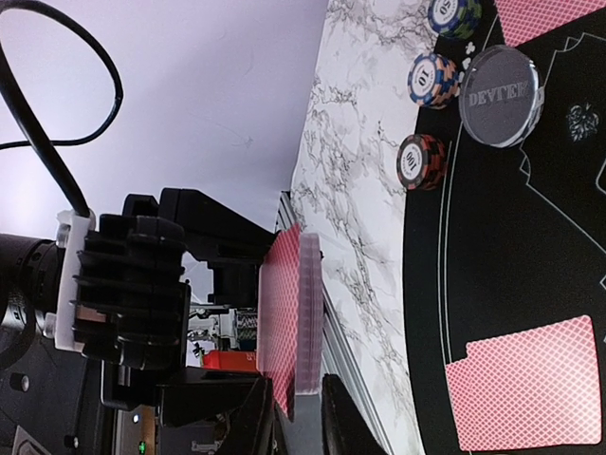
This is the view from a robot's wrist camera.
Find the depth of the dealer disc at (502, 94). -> 14.9 cm
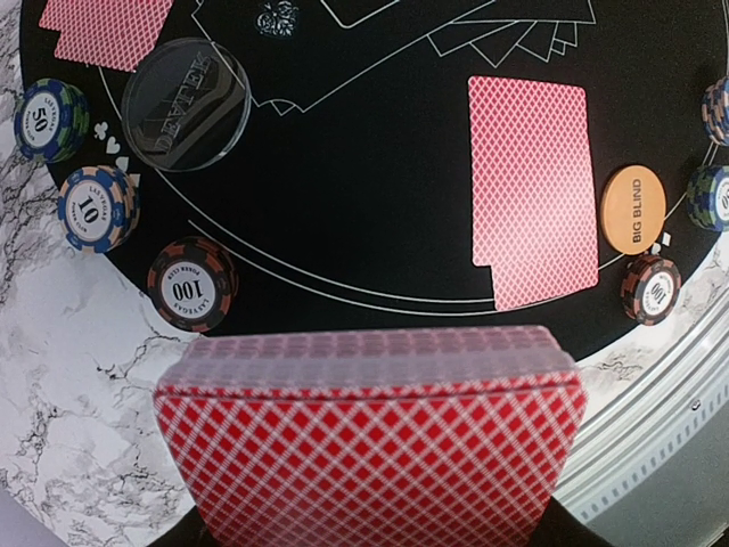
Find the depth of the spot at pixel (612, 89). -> 15.5 cm
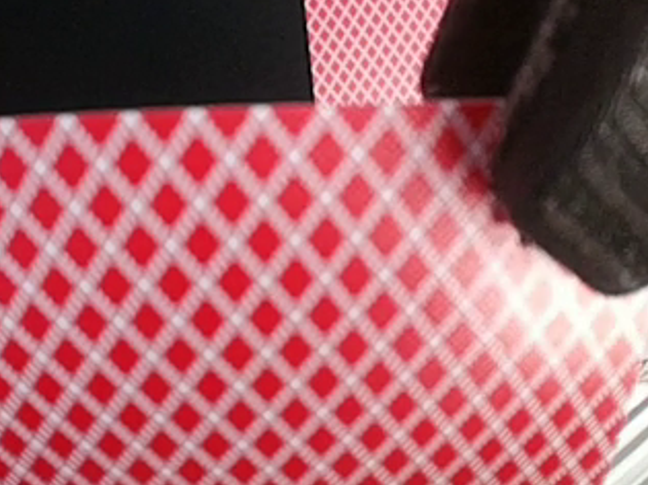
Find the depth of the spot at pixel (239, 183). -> 4.5 cm
